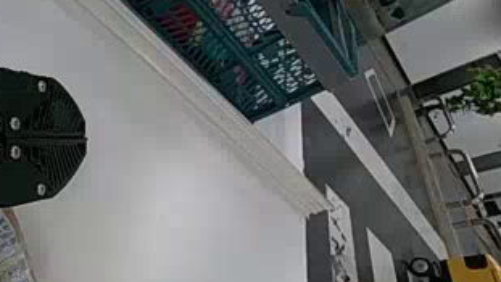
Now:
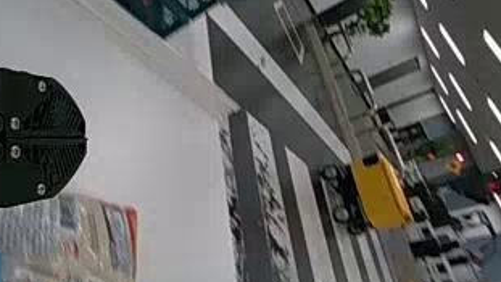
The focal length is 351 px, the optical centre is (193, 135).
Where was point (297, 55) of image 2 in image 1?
[386, 127]
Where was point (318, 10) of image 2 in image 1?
[413, 80]
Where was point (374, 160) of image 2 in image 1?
[481, 263]
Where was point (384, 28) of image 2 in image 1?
[495, 107]
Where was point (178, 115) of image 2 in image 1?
[258, 212]
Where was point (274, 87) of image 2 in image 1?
[359, 160]
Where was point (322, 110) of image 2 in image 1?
[413, 190]
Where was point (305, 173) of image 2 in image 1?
[388, 259]
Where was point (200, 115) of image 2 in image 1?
[284, 211]
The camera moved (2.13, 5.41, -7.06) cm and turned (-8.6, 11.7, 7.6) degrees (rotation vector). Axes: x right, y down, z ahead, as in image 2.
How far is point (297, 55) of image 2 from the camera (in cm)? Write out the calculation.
Match in image 1: (386, 127)
Lens distortion: small
Corrected for the turn = (386, 127) rotated by (8.6, -11.7, -7.6) degrees = (298, 57)
Parallax in y = 57 − 55 = 2 px, too small to triangulate
Depth by eye ≈ 581.4 cm
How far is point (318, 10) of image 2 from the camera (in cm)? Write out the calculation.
Match in image 1: (413, 80)
Lens distortion: small
Corrected for the turn = (413, 80) rotated by (8.6, -11.7, -7.6) degrees = (318, 10)
Parallax in x = 318 − 318 = 0 px, too small to triangulate
Depth by eye ≈ 911.8 cm
